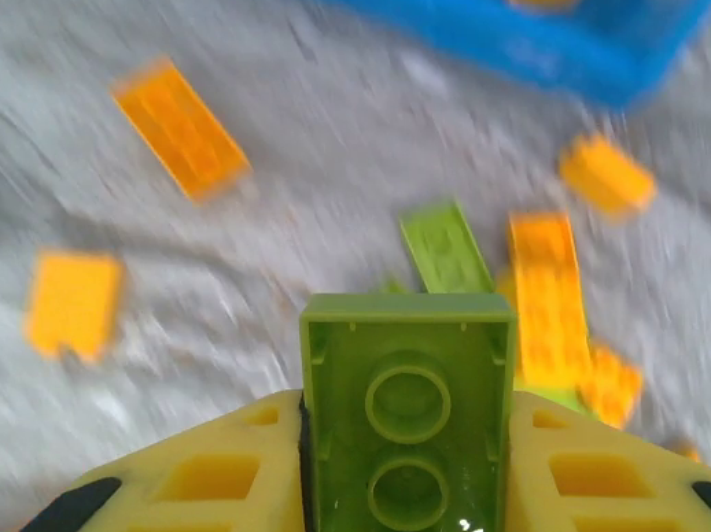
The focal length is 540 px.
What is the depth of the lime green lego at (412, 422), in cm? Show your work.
True size: about 2.9 cm
Edges: (310, 422), (507, 422)
Apparent size = 507 - 310 = 197 px
Distance from the camera = focal length * true size / apparent size = 540 * 2.9 / 197 = 7.9 cm
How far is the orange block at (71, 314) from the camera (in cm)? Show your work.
True size: about 3.9 cm
Edges: (66, 347), (82, 255)
Apparent size = sqrt((82 - 66)^2 + (347 - 255)^2) = 93 px
Distance from the camera = focal length * true size / apparent size = 540 * 3.9 / 93 = 22.6 cm
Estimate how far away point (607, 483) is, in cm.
6.5
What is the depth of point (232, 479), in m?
0.07
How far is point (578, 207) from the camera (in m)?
0.29
